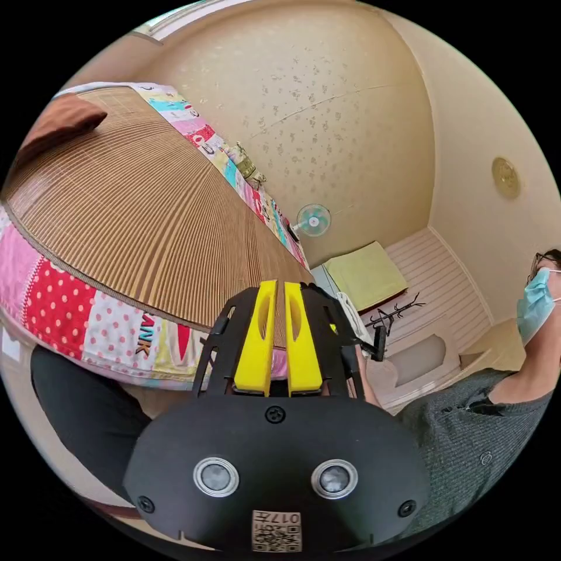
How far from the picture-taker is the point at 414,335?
219.4 cm

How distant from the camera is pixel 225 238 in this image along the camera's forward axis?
0.66 metres

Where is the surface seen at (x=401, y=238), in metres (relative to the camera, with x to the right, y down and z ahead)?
(2.481, -1.007, 2.812)

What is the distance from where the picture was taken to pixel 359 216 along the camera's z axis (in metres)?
2.31

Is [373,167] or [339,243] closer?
[373,167]

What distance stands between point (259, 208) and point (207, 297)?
3.593ft

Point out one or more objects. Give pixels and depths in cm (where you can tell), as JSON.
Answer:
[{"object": "coat rack", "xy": [394, 312], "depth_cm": 245.1}, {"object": "mat", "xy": [134, 216]}]

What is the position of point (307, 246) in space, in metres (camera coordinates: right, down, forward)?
(0.406, -0.661, 2.640)

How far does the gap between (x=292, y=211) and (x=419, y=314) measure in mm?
2710

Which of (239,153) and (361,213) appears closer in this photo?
(239,153)

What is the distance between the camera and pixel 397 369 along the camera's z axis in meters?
2.18

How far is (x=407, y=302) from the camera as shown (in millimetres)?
2428

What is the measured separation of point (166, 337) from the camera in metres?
0.30

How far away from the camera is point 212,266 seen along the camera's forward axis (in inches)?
20.68

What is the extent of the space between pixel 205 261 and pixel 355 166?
2.19 meters

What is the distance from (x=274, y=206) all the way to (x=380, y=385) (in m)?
3.20

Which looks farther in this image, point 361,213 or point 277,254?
point 361,213

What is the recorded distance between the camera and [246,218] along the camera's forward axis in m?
0.97
